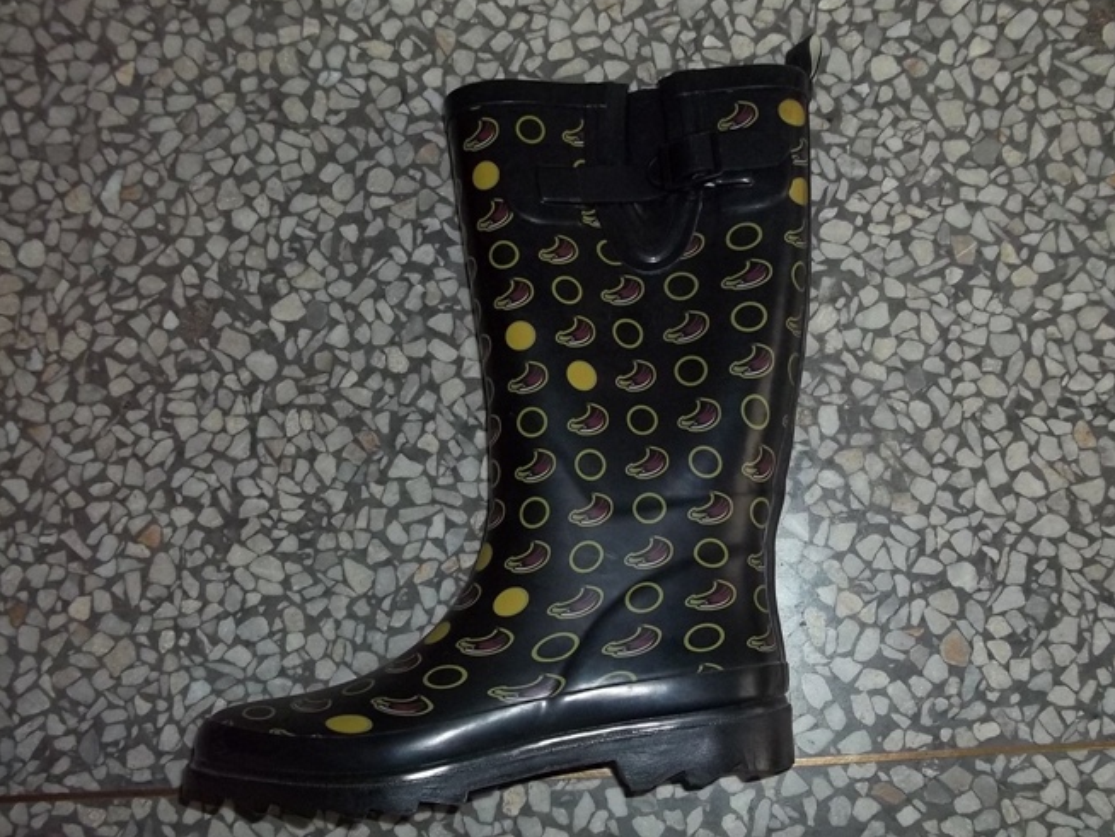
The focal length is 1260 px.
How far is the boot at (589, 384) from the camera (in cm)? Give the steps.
Opposite edges: (484, 81), (484, 791)
Physical size ≈ 34.1 cm
Apparent size = 791 - 81 = 710 px
Depth = focal length * physical size / apparent size = 1260 * 34.1 / 710 = 60.5 cm
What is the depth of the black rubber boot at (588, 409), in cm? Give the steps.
Opposite edges: (472, 81), (472, 796)
Physical size ≈ 34.3 cm
Apparent size = 796 - 81 = 715 px
Depth = focal length * physical size / apparent size = 1260 * 34.3 / 715 = 60.4 cm
